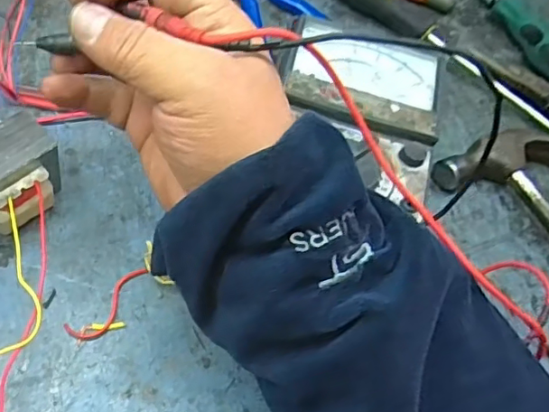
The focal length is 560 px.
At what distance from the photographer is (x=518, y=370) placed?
0.920 feet

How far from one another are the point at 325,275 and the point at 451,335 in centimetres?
6.6

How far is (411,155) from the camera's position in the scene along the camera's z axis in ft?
1.331

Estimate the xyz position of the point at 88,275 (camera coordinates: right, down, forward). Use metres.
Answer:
(-0.120, 0.045, 0.346)

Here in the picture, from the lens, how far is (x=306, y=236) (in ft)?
0.772

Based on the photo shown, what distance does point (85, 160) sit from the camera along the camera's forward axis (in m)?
0.388

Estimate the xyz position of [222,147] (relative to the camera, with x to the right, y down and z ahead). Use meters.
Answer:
(-0.022, -0.024, 0.229)

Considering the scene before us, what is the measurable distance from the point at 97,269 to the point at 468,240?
0.260 meters

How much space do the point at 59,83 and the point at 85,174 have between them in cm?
14.1

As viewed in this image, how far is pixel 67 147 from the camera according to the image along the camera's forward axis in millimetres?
390

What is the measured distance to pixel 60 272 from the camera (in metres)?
0.342

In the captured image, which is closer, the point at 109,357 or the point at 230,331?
the point at 230,331

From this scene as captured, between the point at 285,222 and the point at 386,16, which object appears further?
the point at 386,16

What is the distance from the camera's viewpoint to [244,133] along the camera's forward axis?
9.07 inches

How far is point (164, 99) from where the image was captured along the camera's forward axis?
0.227 metres

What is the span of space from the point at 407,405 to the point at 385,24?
0.367 metres

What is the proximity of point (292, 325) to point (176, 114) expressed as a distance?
0.099 m

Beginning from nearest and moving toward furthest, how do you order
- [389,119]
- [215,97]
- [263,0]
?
[215,97] < [389,119] < [263,0]

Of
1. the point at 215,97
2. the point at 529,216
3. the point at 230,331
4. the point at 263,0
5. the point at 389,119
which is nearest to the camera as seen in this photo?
the point at 215,97

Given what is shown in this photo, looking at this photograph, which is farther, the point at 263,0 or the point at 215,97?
the point at 263,0

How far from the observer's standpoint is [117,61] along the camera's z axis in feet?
0.744

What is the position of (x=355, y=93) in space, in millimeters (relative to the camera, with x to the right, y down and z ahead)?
(51, -78, 419)
